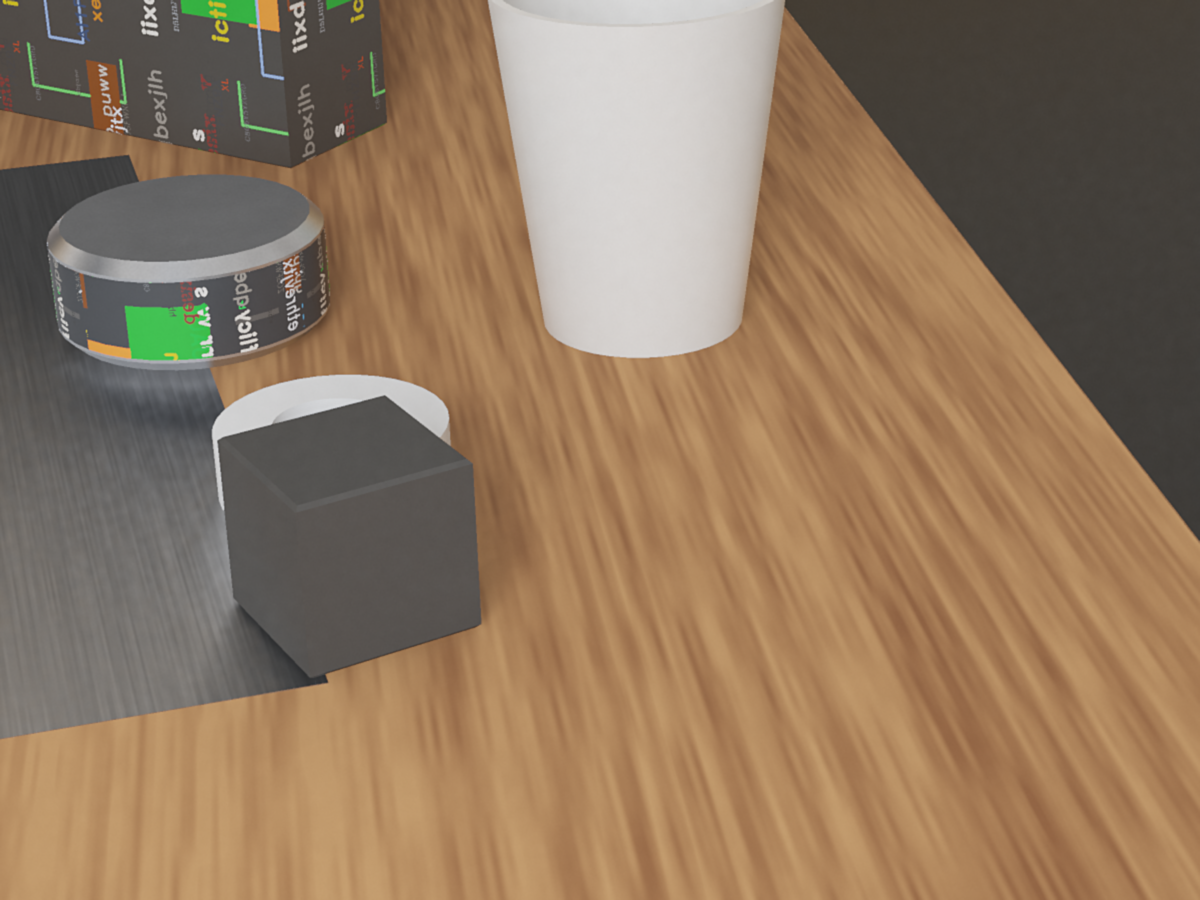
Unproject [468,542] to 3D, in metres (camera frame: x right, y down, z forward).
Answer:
(-0.031, 0.022, 0.587)

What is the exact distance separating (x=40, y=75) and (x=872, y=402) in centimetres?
40.8

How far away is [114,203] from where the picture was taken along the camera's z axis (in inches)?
30.52

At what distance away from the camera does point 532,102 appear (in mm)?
713

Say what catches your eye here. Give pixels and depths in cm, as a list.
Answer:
- cube (350, 533): 56.9 cm

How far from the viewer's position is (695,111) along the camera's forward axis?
703 millimetres

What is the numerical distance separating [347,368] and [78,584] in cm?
14.3

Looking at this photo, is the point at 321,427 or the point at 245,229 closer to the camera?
the point at 321,427

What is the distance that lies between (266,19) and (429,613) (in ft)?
1.19

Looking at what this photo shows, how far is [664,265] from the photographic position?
28.64 inches

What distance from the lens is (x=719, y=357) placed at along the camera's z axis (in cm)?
74.3

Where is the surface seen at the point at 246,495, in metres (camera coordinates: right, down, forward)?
(-0.084, 0.011, 0.586)

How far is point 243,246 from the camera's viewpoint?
0.74m

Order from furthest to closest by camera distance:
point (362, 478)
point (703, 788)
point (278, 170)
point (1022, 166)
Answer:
1. point (1022, 166)
2. point (278, 170)
3. point (362, 478)
4. point (703, 788)

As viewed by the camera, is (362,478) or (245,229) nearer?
(362,478)

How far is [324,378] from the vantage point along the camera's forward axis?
689mm

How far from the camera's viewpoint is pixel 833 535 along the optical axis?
0.64m

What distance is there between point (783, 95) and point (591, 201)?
271mm
